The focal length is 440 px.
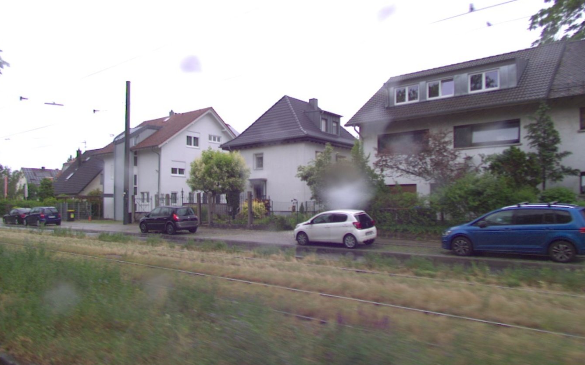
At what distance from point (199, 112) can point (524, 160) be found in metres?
33.4

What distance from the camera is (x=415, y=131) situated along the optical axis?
25364 mm

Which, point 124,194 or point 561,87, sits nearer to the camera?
point 561,87

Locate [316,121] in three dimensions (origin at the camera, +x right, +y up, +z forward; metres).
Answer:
(1.97, 5.07, 37.44)

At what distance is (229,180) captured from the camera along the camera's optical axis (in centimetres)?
3146

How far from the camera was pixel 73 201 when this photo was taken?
4203cm

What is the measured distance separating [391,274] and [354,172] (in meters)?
12.3

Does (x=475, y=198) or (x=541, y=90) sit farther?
(x=541, y=90)

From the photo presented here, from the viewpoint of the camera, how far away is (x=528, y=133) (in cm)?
2175

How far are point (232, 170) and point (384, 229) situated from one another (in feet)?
45.8

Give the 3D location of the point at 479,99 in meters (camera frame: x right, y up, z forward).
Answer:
(9.55, 4.14, 23.12)

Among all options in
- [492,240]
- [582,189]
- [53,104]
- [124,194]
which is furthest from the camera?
[124,194]

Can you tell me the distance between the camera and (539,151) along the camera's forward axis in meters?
21.4

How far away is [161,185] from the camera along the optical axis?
40174mm

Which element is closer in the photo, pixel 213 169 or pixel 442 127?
pixel 442 127

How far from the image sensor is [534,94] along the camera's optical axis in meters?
21.2

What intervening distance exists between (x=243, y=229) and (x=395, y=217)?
9876 mm

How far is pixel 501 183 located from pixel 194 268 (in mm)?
12638

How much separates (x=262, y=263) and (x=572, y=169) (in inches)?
600

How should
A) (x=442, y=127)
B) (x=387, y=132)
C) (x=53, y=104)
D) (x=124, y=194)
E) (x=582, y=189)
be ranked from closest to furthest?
(x=582, y=189) → (x=442, y=127) → (x=387, y=132) → (x=53, y=104) → (x=124, y=194)

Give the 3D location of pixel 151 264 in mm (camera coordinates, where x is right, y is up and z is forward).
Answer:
(-3794, -2145, 11543)

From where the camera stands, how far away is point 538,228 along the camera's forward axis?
43.8 ft

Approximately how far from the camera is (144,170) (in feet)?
137
